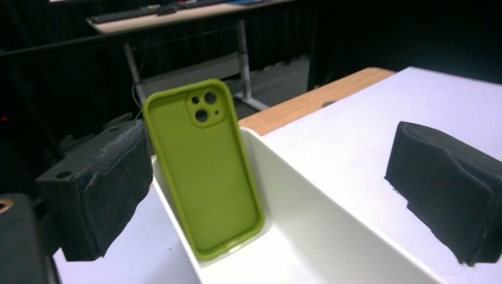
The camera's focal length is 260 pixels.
4 inches wide hole, the case at (204, 172) pass or not
Answer yes or no.
Yes
Please estimate the real-world length of the case at (204, 172), taking its longest visible dimension. A rough figure will do.
About 6 inches
what is distance between the case at (204, 172) and the bin at (320, 225)
A rough figure will do.
About 4 inches
What's the camera depth reading for the bin at (320, 225)? A rough figure will do.
About 7 inches
